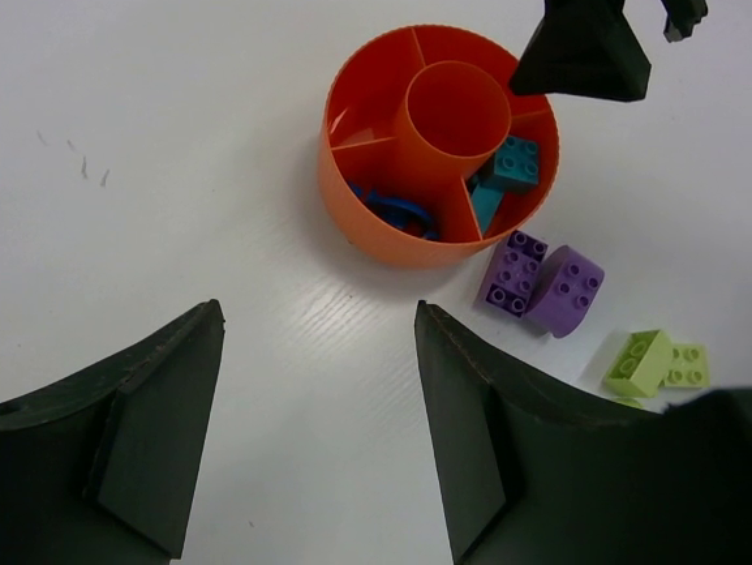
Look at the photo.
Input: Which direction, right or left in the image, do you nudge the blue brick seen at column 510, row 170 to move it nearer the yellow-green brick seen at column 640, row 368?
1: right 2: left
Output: 1
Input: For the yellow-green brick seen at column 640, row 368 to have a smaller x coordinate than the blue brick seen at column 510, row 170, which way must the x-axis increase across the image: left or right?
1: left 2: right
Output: 1
